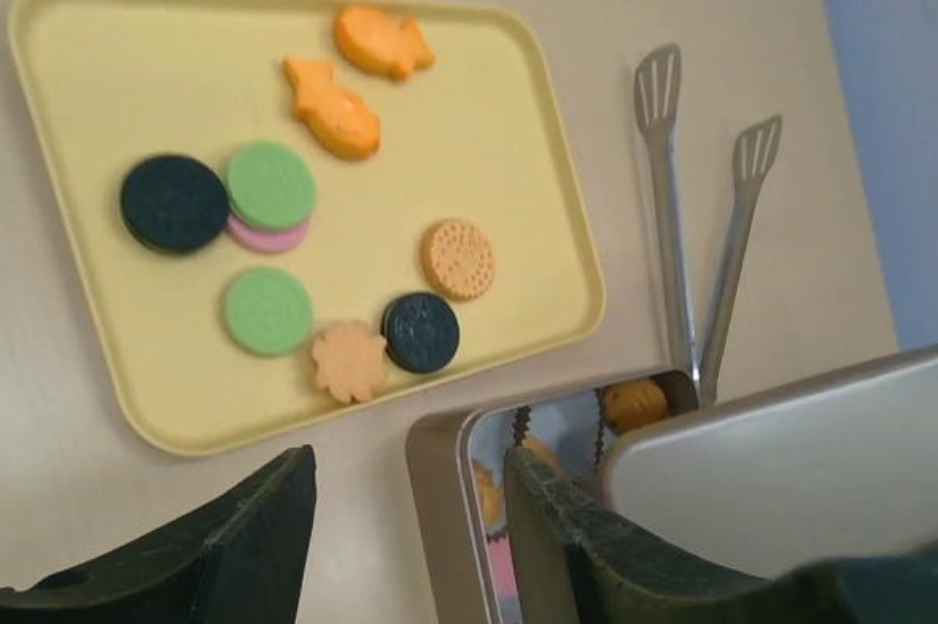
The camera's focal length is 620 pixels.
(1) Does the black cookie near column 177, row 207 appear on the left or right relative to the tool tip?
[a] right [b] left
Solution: [b]
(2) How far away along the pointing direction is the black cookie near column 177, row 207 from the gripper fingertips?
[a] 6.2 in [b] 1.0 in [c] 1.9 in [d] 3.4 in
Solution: [a]
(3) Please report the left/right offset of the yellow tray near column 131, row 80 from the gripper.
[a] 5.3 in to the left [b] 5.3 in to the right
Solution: [a]
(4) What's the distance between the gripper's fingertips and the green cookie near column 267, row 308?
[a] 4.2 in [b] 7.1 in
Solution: [b]
